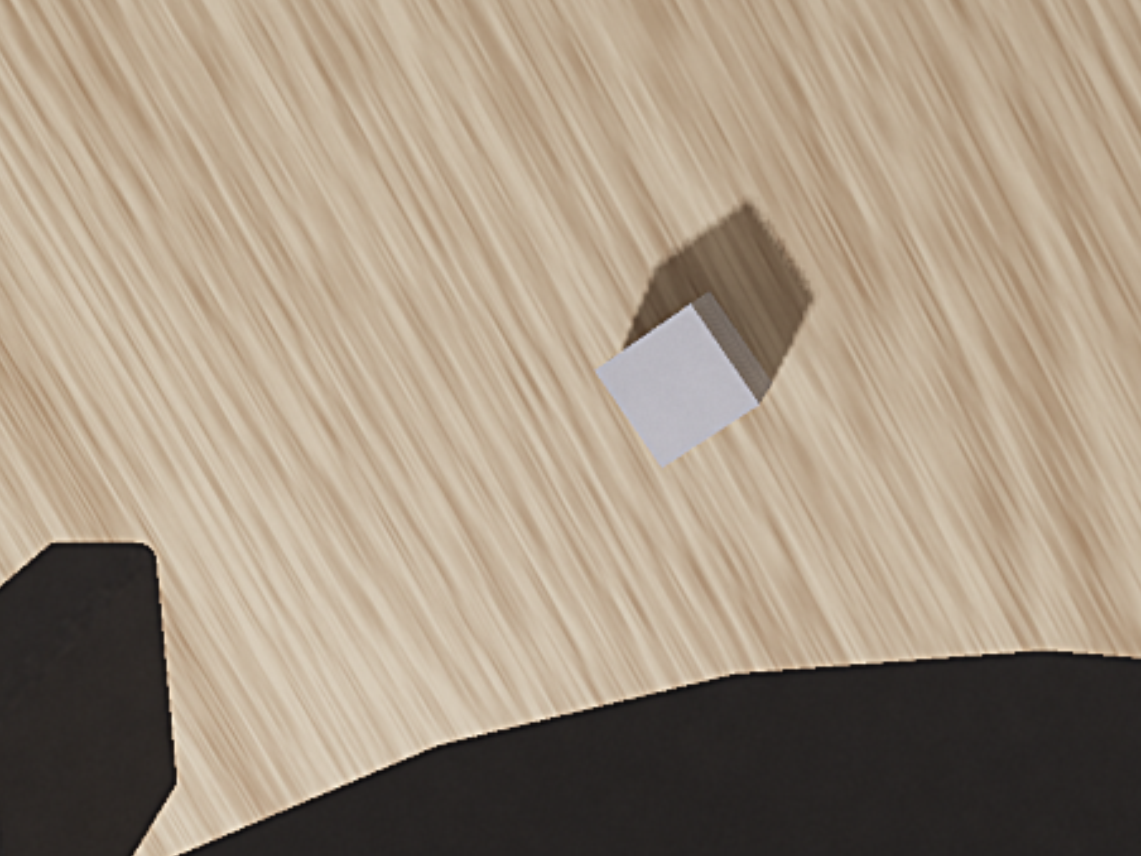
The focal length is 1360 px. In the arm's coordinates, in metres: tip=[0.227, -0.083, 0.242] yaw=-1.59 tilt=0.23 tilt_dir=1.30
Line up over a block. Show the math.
Block: pixel (685, 380)
Spot straight below the gripper: (871, 288)
Offset right in the image ≈ -0.049 m
Offset up in the image ≈ -0.023 m
Image right, in the arm's axes = (cos(yaw), sin(yaw)) = (cos(-1.59), sin(-1.59)) = (-0.019, -1.000)
Image up, in the arm's axes = (-sin(yaw), cos(yaw)) = (1.000, -0.019)
Move = offset right · image right + offset up · image up = -0.049 · (-0.019, -1.000) + (-0.023) · (1.000, -0.019) = (-0.022, 0.049) m
Goal = tip + move = (0.227, -0.083) + (-0.022, 0.049) = (0.205, -0.034) m
Distance to move = √((-0.022)² + 0.049²) = 0.054 m
Lined up to begin with (within 0.02 m)? 0.054 ≥ 0.02, so no
